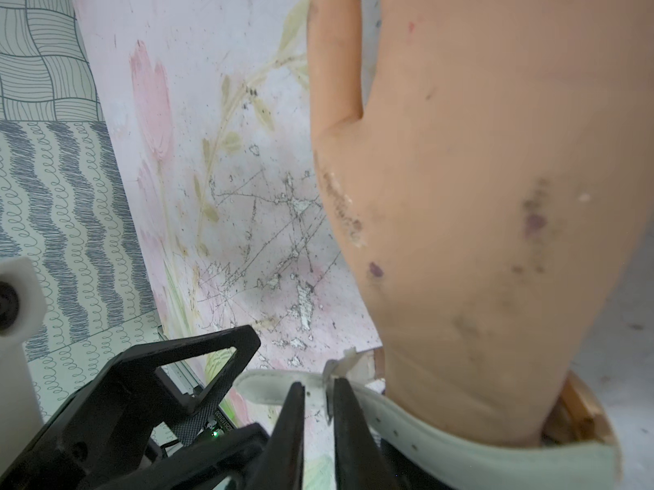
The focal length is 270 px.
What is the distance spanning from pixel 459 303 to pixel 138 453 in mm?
184

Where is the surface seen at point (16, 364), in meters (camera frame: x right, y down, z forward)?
(-0.133, 0.048, 0.112)

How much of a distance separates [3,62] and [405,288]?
0.632 meters

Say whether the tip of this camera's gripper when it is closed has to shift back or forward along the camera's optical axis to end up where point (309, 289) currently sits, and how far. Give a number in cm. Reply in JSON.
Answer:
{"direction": "forward", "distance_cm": 7.8}

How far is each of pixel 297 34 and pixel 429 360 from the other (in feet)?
0.457

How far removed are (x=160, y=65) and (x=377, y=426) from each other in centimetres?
30.4

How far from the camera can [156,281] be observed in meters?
0.480

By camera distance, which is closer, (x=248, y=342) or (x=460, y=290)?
(x=460, y=290)

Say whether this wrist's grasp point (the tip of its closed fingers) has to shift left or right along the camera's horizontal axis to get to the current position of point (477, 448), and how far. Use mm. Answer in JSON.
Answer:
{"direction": "right", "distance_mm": 41}

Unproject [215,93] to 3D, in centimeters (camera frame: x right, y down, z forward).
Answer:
(-7.9, -10.0, 18.9)

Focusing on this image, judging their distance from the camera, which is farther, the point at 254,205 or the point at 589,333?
the point at 254,205

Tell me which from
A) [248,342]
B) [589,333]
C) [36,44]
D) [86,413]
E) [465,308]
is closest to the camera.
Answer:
[465,308]

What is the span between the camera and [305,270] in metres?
0.172

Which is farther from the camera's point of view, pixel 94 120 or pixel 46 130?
pixel 94 120

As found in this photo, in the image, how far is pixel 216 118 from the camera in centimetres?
19.7

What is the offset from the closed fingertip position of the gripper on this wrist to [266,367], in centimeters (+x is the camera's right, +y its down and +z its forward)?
(-5.2, 5.5, 15.3)

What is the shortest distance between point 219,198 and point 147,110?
0.525 feet

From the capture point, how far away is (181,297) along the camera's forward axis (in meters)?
0.390

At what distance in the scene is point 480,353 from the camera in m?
0.065

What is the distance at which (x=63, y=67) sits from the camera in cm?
41.9

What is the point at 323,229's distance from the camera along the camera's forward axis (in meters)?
0.151

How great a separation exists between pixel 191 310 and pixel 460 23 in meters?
0.397

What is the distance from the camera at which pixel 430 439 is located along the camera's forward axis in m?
0.075

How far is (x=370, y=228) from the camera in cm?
7.8

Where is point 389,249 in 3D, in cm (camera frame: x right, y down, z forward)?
(1.7, 0.1, 7.5)

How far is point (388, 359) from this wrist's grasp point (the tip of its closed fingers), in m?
0.028

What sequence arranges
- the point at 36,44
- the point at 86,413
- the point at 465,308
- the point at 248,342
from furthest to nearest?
the point at 36,44 → the point at 248,342 → the point at 86,413 → the point at 465,308
